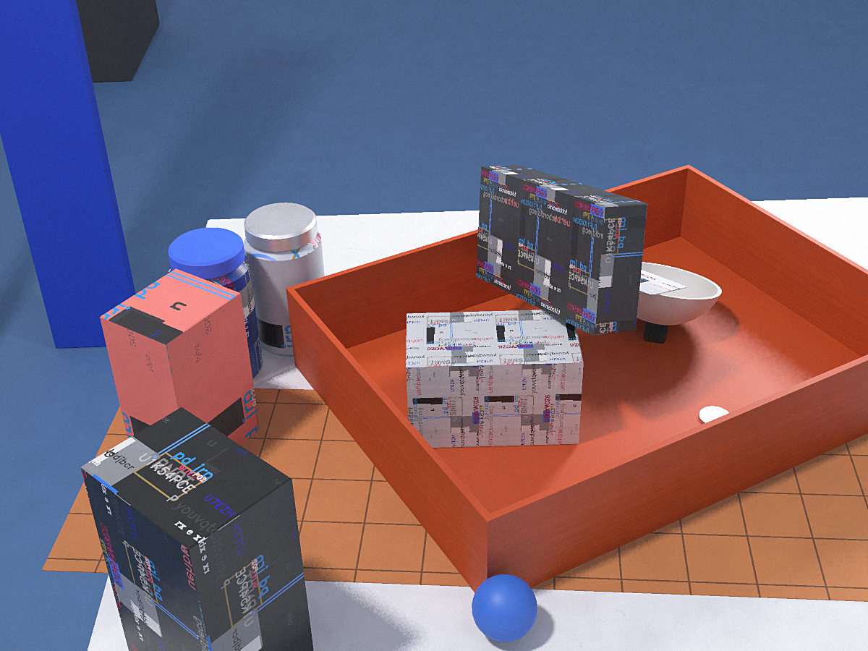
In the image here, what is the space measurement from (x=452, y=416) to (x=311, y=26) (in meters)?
3.105

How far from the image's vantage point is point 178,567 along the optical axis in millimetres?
584

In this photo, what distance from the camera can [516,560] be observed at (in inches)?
28.15

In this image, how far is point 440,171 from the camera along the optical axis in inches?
112.61

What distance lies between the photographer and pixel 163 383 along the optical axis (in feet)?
2.557

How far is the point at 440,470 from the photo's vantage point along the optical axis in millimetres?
723

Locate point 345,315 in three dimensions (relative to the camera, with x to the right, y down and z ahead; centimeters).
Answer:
(-7.2, -0.8, 93.6)

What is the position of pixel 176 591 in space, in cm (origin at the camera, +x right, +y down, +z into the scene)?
(-13.4, 13.8, 60.1)

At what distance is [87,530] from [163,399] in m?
0.103

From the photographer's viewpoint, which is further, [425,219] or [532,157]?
[532,157]

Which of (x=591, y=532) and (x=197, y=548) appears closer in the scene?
(x=197, y=548)

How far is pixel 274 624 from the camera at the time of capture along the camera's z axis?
25.27 inches

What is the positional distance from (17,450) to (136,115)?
141.7 centimetres

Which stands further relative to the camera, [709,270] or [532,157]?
[532,157]

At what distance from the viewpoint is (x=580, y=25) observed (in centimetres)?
367.4

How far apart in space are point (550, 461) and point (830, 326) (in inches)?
11.24

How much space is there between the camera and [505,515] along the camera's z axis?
68.7 cm

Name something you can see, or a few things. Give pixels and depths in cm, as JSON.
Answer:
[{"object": "box", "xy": [182, 356], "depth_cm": 77.2}]
